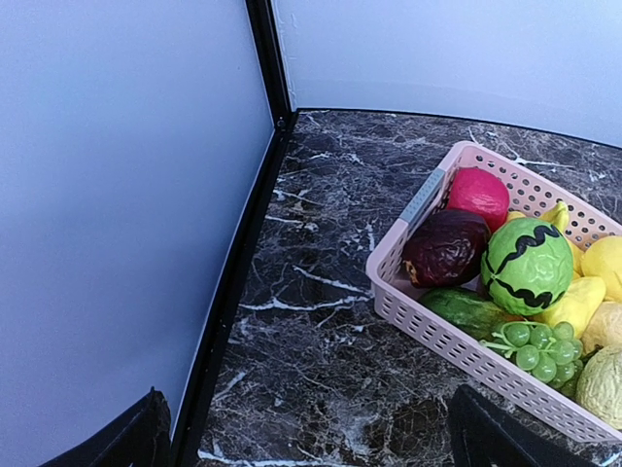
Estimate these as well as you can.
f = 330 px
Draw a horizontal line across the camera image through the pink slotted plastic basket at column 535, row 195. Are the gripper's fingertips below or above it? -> below
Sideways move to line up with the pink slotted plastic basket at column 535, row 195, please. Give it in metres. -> right 0.252 m
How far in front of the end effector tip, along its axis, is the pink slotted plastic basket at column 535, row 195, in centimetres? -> 23.4 cm
